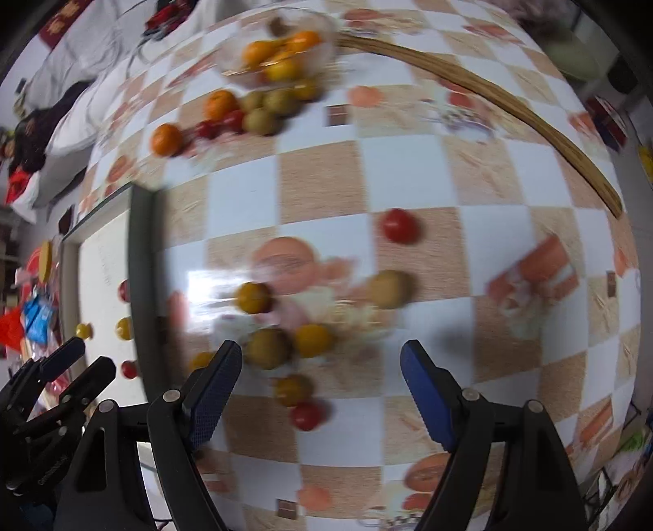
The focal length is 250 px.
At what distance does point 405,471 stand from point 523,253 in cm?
18.9

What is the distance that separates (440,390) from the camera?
7.2 cm

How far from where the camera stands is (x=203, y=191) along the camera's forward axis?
0.20 m

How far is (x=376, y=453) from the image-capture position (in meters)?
0.15

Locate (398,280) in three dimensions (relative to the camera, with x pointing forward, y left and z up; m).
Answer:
(0.142, -0.045, -0.001)

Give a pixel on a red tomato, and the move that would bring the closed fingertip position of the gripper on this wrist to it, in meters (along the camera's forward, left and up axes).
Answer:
[306,415], offset (0.020, 0.010, -0.053)

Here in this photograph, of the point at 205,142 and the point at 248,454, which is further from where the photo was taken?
the point at 205,142

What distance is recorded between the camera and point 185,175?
205 mm

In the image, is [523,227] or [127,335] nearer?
[523,227]

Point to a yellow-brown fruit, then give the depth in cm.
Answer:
(268, 348), 15.3 cm

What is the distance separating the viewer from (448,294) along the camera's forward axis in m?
0.15

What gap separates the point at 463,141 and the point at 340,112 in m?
0.10

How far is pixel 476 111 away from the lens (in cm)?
15.3

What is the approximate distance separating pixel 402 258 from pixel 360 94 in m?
0.15

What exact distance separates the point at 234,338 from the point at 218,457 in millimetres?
124

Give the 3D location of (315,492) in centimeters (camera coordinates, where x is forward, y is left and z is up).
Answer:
(15.6, 0.4, -18.1)

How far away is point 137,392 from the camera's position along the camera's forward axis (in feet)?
0.64

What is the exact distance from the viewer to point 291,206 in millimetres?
179

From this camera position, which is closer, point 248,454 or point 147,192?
point 248,454
